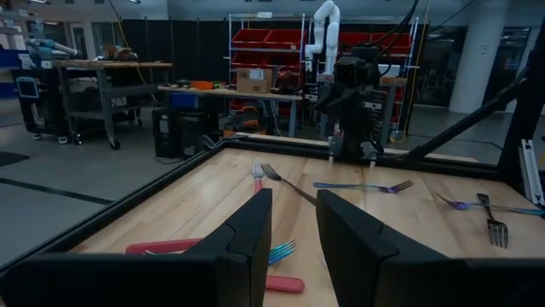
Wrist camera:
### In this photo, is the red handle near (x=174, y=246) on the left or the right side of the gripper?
left

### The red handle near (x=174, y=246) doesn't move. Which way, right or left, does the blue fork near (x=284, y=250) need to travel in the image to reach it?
left

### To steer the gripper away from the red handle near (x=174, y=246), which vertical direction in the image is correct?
up

